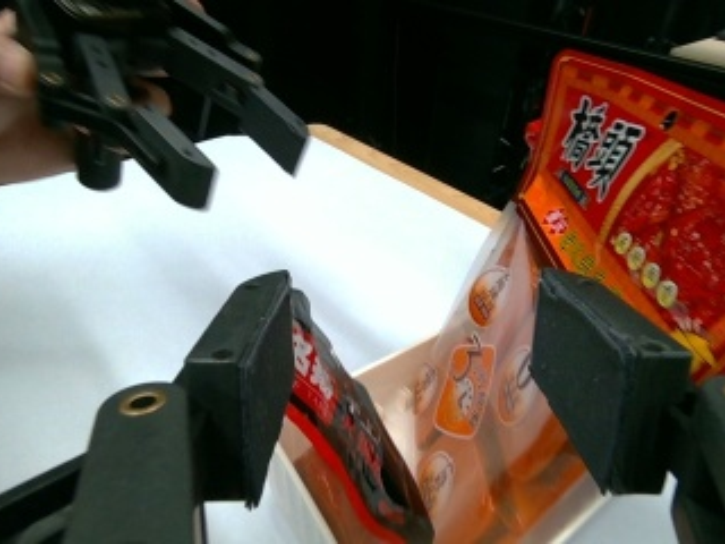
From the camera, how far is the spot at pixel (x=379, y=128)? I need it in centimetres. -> 175.8 centimetres
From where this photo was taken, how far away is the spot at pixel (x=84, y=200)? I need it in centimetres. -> 55.6 centimetres
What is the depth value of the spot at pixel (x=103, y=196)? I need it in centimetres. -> 56.8 centimetres
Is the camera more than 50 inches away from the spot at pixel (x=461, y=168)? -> yes
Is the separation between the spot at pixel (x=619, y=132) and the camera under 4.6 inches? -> no
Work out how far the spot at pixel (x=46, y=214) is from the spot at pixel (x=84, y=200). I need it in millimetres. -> 42 millimetres
